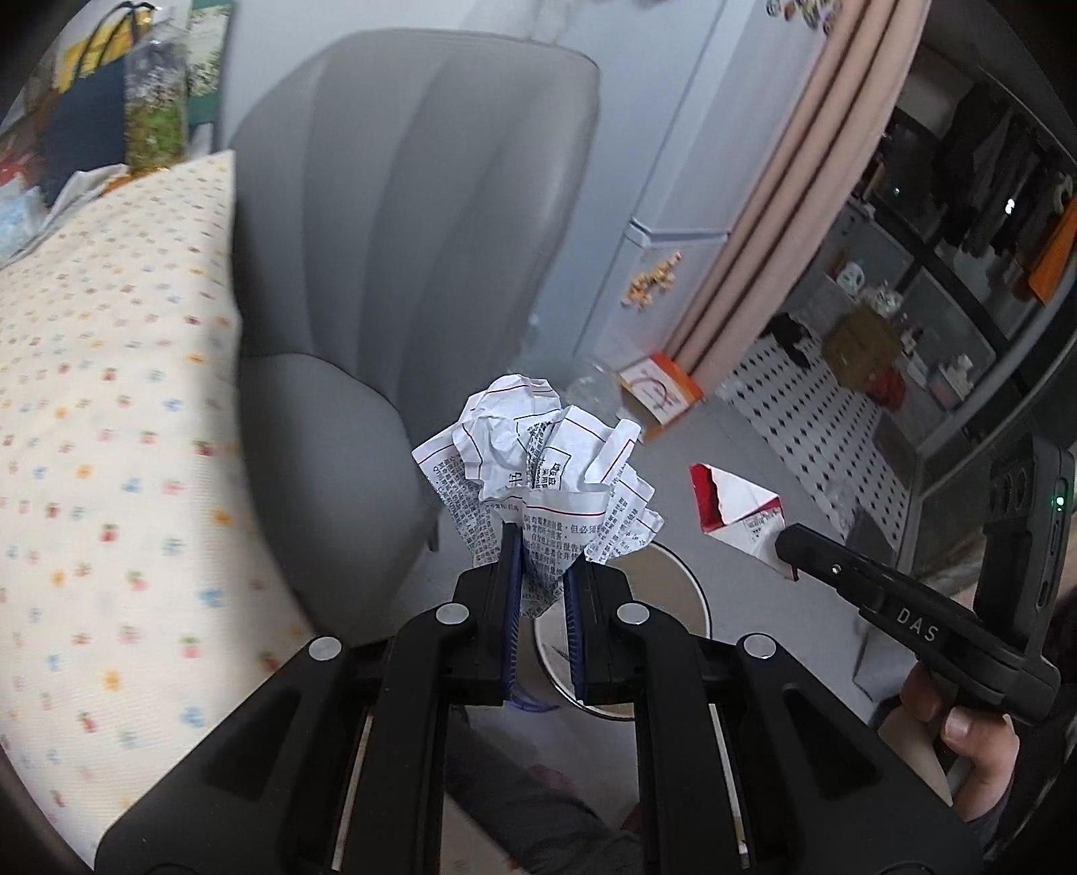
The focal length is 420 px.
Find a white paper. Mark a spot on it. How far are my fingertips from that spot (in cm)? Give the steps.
Where the fingertips would meet: at (537, 538), depth ≈ 13.1 cm
White paper: at (536, 463), depth ≈ 11.6 cm
Ahead = object depth − fingertip depth = 11.6 − 13.1 = -1.5 cm
Right of the fingertips ≈ 0.0 cm
Down from the fingertips ≈ -2.6 cm
Straight-line distance = √(ahead² + right² + down²) = √((-1.5)² + 0.0² + (-2.6)²) = 3.0 cm
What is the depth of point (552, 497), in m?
0.099
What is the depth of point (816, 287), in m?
2.080
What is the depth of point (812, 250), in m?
0.855
